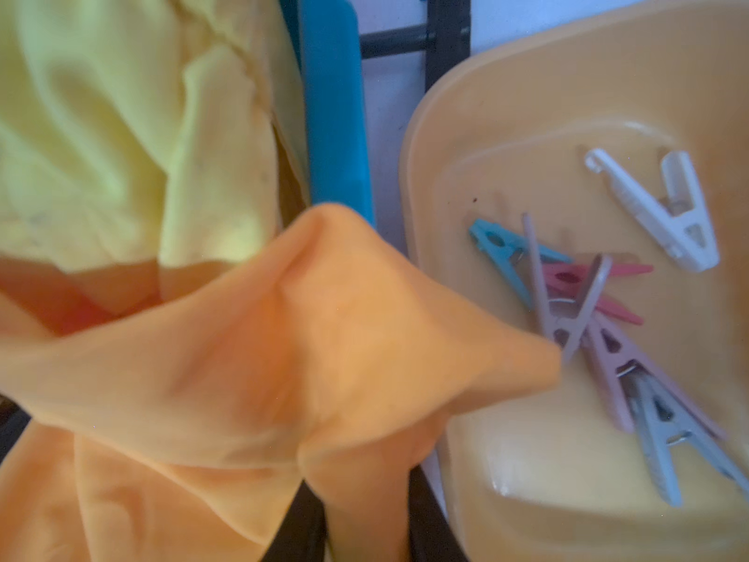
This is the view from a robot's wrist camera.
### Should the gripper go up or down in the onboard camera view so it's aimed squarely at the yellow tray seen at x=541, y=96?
up

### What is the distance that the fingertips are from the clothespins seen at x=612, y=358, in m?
0.148

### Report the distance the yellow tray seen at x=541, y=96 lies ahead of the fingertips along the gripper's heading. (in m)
0.125

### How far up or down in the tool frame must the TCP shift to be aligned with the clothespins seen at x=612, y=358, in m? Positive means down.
0.020

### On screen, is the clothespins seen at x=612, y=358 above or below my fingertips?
above

